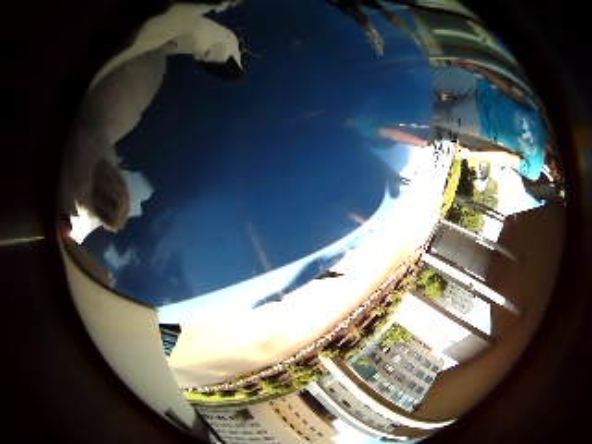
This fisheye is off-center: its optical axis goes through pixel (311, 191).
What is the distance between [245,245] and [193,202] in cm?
5.1

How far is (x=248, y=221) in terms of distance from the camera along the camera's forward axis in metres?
0.099

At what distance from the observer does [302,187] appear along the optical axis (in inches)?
4.54

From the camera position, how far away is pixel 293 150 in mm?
99

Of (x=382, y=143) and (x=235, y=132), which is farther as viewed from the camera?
(x=382, y=143)

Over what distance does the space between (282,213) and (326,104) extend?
98mm

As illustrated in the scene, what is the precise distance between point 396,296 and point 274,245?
23.044ft

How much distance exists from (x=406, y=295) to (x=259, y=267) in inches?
278.97

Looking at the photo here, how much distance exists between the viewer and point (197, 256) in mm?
83

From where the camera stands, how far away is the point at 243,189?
0.089 m

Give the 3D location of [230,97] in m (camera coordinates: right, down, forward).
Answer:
(-0.047, -0.065, 0.063)

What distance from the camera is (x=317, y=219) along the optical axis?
0.452 feet

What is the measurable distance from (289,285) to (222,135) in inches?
6.42

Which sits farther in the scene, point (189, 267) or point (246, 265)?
point (246, 265)

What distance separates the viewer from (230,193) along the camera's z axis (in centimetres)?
8.5

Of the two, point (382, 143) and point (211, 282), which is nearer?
point (211, 282)

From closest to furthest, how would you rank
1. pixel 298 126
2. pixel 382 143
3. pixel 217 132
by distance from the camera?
pixel 217 132
pixel 298 126
pixel 382 143

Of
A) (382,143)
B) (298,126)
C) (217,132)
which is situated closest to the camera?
(217,132)

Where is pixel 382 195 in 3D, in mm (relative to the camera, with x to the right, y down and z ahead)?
(112, -16, 200)

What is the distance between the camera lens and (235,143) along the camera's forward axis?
7.6cm

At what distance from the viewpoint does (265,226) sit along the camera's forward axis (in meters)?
0.109

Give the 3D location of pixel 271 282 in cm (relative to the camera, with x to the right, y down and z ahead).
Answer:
(-4.0, 8.0, 13.4)

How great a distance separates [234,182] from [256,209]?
26mm
